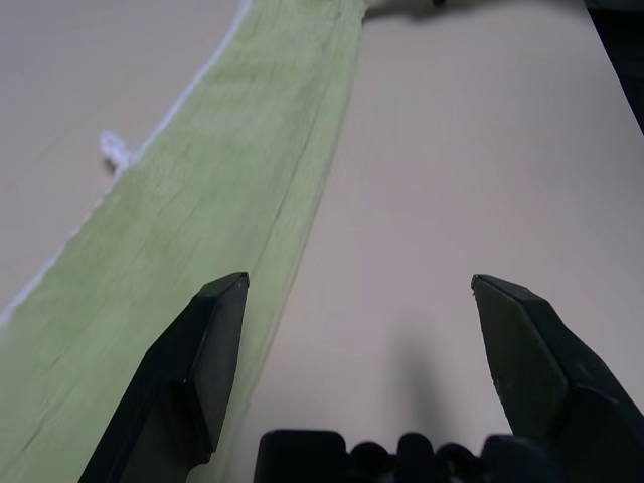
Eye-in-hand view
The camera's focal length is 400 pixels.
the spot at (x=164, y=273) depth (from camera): 20 centimetres
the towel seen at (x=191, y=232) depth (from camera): 21 centimetres
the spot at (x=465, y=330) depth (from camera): 18 centimetres
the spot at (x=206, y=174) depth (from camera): 23 centimetres
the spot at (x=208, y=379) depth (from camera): 8 centimetres
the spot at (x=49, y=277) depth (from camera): 20 centimetres
